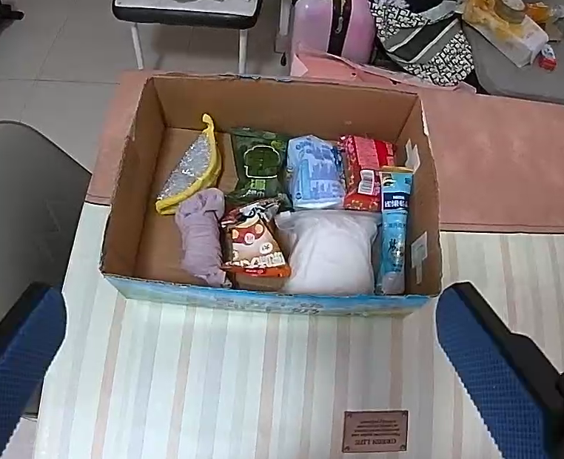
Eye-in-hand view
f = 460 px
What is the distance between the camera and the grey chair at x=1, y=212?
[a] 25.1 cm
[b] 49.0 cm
b
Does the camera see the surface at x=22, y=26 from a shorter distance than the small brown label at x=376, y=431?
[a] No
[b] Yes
a
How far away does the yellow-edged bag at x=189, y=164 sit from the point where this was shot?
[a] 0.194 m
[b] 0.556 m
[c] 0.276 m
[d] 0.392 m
b
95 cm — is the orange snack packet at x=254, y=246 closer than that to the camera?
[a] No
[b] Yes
b
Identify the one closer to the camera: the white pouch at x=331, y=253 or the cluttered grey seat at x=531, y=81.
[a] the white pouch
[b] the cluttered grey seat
a
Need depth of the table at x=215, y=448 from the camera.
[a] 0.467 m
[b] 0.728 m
a
